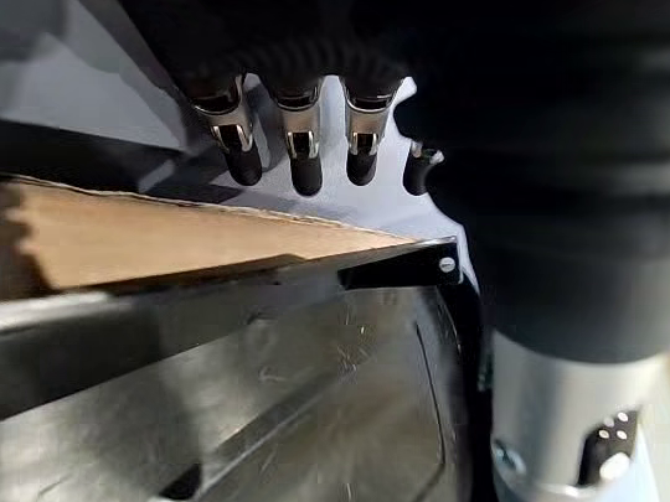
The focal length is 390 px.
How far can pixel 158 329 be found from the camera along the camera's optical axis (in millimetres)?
74

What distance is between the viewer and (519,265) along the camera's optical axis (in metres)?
0.060

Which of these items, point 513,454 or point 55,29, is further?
point 55,29

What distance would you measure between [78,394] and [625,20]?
9.5 cm

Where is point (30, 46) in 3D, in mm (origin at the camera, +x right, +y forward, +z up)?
(-73, 94, 49)

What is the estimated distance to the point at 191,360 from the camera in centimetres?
8.1

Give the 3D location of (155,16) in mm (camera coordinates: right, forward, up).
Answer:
(-32, 71, 42)

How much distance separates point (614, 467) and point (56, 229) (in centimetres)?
11.5

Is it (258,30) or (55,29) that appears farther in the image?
(55,29)

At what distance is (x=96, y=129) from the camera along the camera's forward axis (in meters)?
0.113

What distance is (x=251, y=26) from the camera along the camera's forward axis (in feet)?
0.228

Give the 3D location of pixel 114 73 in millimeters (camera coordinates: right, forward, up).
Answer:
(-61, 108, 49)

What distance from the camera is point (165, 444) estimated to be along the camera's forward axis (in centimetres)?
7.4

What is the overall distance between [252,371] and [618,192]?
79 millimetres

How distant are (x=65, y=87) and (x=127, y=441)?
0.091 metres

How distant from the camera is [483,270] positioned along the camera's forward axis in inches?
2.60

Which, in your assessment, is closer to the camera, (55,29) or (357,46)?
(357,46)

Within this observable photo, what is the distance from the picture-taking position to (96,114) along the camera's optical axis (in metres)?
0.111

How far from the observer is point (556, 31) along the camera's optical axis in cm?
4.7

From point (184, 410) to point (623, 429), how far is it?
0.262 ft

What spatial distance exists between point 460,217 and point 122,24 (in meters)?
0.101
